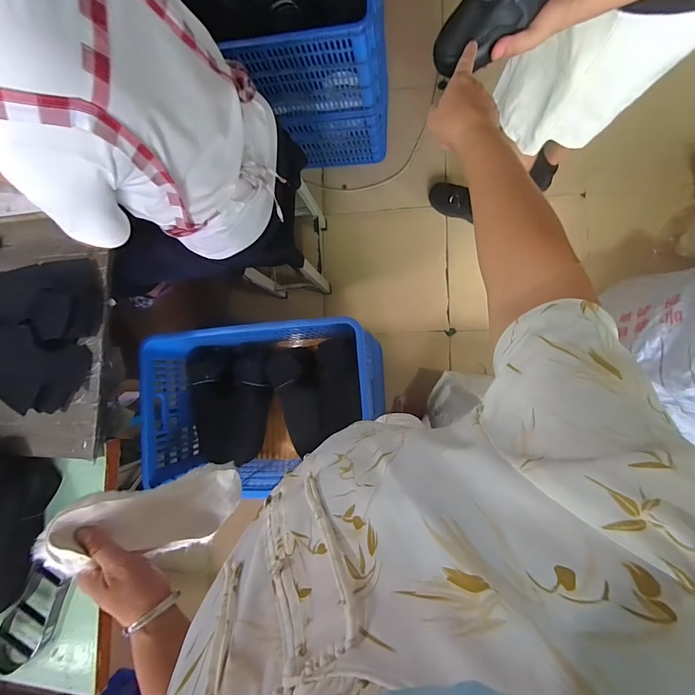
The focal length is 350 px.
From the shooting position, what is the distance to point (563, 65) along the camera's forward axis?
61.9 cm

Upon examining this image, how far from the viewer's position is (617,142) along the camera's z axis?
3.921 ft

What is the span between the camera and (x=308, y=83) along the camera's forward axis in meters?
1.04

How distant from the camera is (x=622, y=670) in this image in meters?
0.14

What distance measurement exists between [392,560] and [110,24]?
2.103 feet

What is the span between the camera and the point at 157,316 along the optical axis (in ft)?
4.46

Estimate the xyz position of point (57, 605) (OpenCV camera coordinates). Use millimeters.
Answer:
(-609, 541, 738)

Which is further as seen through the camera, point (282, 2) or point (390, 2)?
point (390, 2)

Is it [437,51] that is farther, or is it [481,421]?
[437,51]

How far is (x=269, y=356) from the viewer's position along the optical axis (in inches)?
39.13

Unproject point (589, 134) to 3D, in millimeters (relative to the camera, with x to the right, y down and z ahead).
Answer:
(538, -473, 778)

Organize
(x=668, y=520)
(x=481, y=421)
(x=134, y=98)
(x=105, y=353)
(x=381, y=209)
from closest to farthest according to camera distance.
1. (x=668, y=520)
2. (x=481, y=421)
3. (x=134, y=98)
4. (x=105, y=353)
5. (x=381, y=209)

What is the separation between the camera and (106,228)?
579 millimetres

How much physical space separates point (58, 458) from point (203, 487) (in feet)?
1.57

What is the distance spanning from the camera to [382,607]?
8.33 inches

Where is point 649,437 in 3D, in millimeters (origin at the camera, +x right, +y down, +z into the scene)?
(176, 53, 203)

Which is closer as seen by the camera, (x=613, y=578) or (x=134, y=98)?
(x=613, y=578)

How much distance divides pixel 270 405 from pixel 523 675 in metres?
1.00

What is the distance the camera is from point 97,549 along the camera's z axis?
1.268 feet

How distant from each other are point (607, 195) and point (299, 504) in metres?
1.51

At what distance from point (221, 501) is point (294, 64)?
112.1cm

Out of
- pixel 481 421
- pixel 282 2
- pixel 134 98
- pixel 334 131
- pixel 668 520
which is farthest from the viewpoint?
pixel 334 131

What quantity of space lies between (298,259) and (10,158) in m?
0.65
